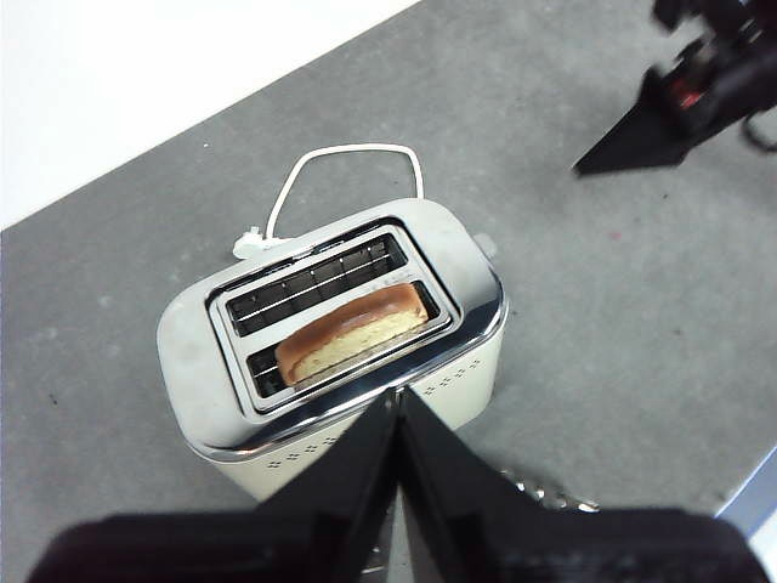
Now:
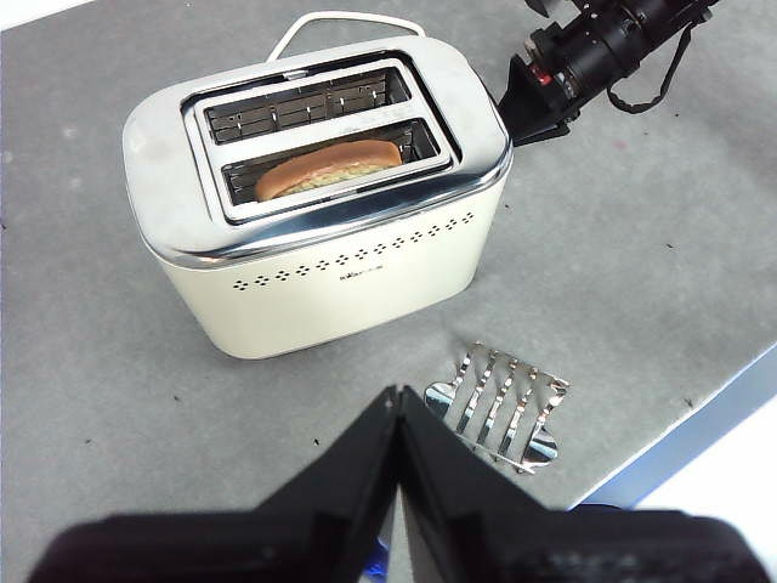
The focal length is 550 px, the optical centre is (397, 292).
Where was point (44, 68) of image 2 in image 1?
[76, 241]
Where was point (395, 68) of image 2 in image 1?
[390, 234]
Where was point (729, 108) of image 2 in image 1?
[714, 183]
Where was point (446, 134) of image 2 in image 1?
[443, 291]
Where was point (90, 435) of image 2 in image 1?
out of view
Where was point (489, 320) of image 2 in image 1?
[514, 433]
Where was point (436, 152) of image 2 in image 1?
[437, 311]
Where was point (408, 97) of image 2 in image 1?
[405, 260]
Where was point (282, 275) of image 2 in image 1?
[310, 448]
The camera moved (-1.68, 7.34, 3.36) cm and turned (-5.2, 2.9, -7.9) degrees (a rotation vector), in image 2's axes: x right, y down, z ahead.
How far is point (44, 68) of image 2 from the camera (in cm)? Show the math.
Same point in image 1: (76, 241)
Lens distortion: small
With the camera's turn undone = (76, 241) rotated by (5.2, -2.9, 7.9) degrees = (46, 140)
Parallax in y = 140 - 68 = 72 px
Pixels from centre = 140 - 292 = -152 px
Depth = (focal length * move down - pixels from centre * move ahead) / parallax = (550 * 7.34 - (-152) * 3.36) / 72 = (4037 - (-510.72)) / 72 = 4547.72 / 72 = 63.2 cm
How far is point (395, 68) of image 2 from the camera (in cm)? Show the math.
Same point in image 1: (390, 234)
Lens distortion: small
With the camera's turn undone = (390, 234) rotated by (5.2, -2.9, 7.9) degrees = (374, 181)
Parallax in y = 181 - 68 = 113 px
Pixels from centre = 181 - 292 = -111 px
Depth = (focal length * move down - pixels from centre * move ahead) / parallax = (550 * 7.34 - (-111) * 3.36) / 113 = (4037 - (-372.96)) / 113 = 4409.96 / 113 = 39.0 cm
